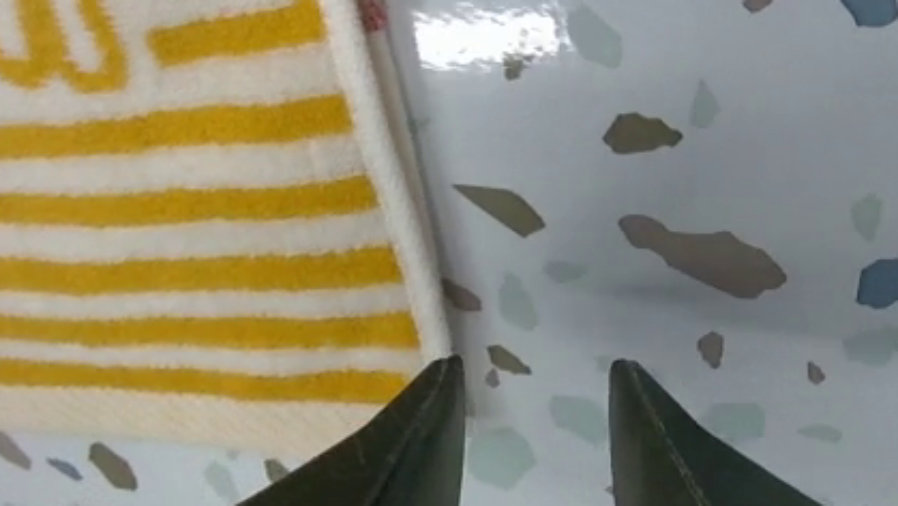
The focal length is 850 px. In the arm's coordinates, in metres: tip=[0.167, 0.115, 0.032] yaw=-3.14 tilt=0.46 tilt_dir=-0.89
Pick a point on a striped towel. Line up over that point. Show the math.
Striped towel: at (127, 196)
Spot straight below the gripper: (573, 306)
Gap right in the picture ≈ -0.096 m
Gap up in the picture ≈ 0.016 m
Picture right, in the arm's axes = (cos(yaw), sin(yaw)) = (cos(-3.14), sin(-3.14)) = (-1.000, -0.002)
Picture up, in the arm's axes = (-sin(yaw), cos(yaw)) = (0.002, -1.000)
Move = gap right × picture right + gap up × picture up = -0.096 × (-1.000, -0.002) + 0.016 × (0.002, -1.000) = (0.096, -0.016) m
Target = tip + move = (0.167, 0.115) + (0.096, -0.016) = (0.263, 0.099) m
Length of the move = √(0.096² + (-0.016)²) = 0.097 m
Lined up to begin with (within 0.02 m)? 0.097 ≥ 0.02, so no
